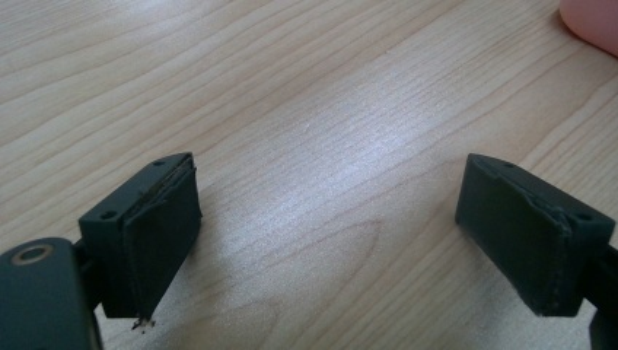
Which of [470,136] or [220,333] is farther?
[470,136]

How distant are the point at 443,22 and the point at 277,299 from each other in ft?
0.44

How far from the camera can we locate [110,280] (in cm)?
6.2

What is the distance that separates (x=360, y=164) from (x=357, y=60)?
0.155 feet

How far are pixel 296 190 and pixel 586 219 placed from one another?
7.3 cm

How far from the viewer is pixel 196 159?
10.9cm

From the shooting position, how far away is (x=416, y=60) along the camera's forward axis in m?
0.13

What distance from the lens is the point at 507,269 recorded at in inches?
2.94

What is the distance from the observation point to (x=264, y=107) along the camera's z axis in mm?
119

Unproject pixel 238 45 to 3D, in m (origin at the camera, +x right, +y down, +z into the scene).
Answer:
(-0.029, -0.054, 0.131)

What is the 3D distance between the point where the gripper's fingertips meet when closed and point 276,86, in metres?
0.04

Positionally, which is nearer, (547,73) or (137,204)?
(137,204)

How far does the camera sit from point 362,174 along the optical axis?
0.355 ft

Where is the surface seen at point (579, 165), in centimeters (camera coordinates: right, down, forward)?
(9.6, -0.3, 11.1)

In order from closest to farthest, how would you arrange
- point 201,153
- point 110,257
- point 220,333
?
point 110,257
point 220,333
point 201,153

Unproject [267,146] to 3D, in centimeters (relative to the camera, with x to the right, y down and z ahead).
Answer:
(-1.5, -1.0, 11.2)

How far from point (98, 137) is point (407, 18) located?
0.442ft

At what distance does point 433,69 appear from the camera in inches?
5.06

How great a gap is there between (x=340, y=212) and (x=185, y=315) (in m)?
0.05

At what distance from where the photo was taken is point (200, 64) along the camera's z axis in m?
0.13

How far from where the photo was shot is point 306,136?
0.374ft

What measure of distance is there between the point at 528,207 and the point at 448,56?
87mm

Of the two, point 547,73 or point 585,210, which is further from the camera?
point 547,73

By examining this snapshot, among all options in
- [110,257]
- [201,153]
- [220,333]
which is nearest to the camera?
[110,257]

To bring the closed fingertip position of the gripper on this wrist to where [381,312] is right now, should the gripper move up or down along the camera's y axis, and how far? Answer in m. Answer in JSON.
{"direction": "down", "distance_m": 0.037}

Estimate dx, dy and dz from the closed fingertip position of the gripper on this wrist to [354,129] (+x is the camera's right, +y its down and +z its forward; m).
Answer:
(0.007, -0.019, 0.004)

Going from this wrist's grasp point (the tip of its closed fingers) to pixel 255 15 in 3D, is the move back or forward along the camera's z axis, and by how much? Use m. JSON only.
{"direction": "forward", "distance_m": 0.027}
